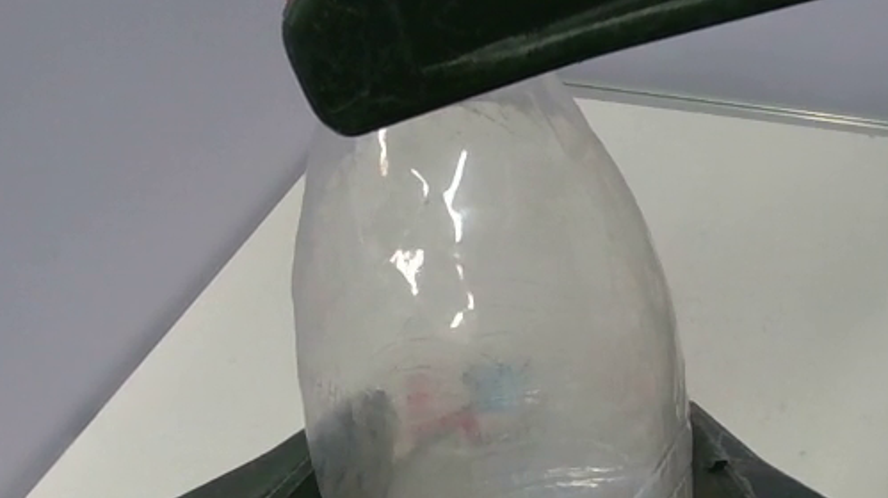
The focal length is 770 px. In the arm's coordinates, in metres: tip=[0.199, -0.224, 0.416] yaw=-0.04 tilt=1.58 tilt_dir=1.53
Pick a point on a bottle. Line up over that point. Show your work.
Bottle: pixel (493, 370)
Spot straight below the gripper: (528, 413)
Gap right in the image: about 0.003 m
Gap up in the image: about -0.018 m (as if seen from straight overhead; perspective puts the point's pixel above the landing spot)
Image right, in the arm's axes = (cos(yaw), sin(yaw)) = (cos(-0.04), sin(-0.04)) = (0.999, -0.040)
Image up, in the arm's axes = (-sin(yaw), cos(yaw)) = (0.040, 0.999)
Move = gap right * image right + gap up * image up = 0.003 * (0.999, -0.040) + (-0.018) * (0.040, 0.999) = (0.002, -0.018) m
Goal = tip + move = (0.199, -0.224) + (0.002, -0.018) = (0.201, -0.242) m
Length of the move = sqrt(0.002^2 + (-0.018)^2) = 0.018 m
Lined up to begin with (within 0.02 m)? 0.018 < 0.02, so yes
